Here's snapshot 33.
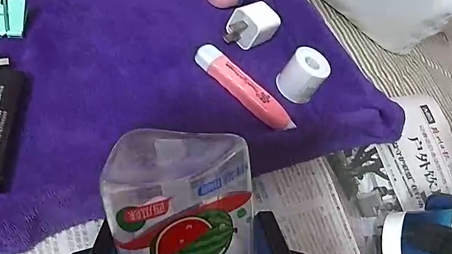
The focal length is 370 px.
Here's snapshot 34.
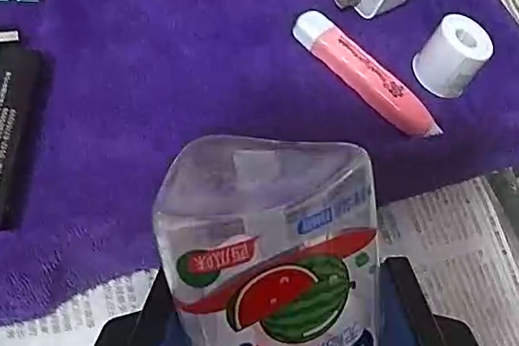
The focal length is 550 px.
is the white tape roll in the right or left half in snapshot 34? right
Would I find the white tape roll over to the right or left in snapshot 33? right
